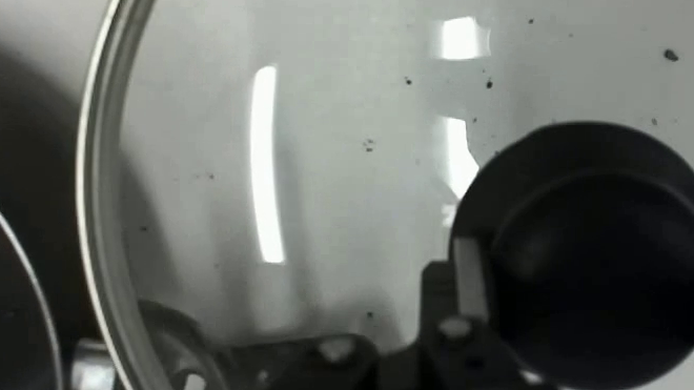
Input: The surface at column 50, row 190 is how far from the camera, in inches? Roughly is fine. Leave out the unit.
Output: 13
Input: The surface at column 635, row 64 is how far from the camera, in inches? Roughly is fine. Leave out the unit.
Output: 13
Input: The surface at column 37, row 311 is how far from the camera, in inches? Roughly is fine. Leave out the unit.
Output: 16
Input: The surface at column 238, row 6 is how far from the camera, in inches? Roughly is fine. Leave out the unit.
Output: 14
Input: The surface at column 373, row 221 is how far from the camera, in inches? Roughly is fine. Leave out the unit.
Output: 15
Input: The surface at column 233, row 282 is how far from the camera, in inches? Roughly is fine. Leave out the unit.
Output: 16
